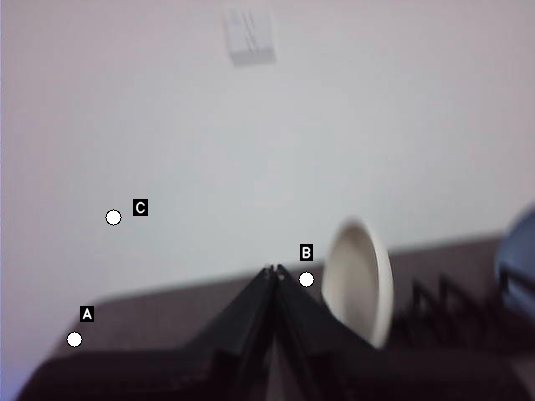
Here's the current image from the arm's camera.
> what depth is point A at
Around 0.692 meters.
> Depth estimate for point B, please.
Roughly 0.780 meters from the viewpoint.
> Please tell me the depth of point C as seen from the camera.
Point C sits about 0.803 meters away.
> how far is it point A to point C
Somewhere around 0.244 meters.
